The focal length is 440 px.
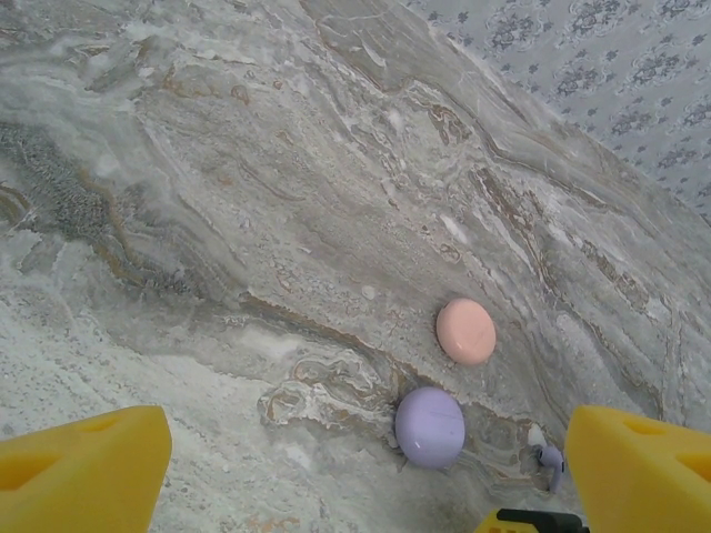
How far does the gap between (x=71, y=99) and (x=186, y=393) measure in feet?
0.588

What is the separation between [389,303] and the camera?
1.024 ft

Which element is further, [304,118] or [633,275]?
[633,275]

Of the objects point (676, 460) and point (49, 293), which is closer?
point (676, 460)

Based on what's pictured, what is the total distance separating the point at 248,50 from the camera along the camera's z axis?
327 mm

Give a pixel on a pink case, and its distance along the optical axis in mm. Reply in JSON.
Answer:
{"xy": [466, 331], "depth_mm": 314}

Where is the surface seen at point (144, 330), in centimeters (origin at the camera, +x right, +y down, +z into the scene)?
(-11.2, 3.3, 22.4)

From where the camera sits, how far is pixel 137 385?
0.213 m

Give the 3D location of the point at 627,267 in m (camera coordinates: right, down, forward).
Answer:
(0.318, 0.000, 0.517)

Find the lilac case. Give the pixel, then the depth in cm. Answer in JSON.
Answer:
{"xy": [430, 426], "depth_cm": 26.9}

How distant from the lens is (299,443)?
24.5cm

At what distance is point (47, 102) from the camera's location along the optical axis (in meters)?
0.238

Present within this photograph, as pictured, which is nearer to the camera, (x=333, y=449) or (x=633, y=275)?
(x=333, y=449)

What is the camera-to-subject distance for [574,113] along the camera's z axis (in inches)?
23.34

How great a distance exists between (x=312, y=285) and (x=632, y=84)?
51.7 centimetres

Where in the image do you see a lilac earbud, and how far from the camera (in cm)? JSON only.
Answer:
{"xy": [549, 458], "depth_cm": 32.9}

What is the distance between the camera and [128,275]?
0.752ft

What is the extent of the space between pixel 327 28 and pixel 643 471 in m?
0.407

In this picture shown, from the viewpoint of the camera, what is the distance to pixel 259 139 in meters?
0.304

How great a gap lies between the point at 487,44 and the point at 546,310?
1.079ft
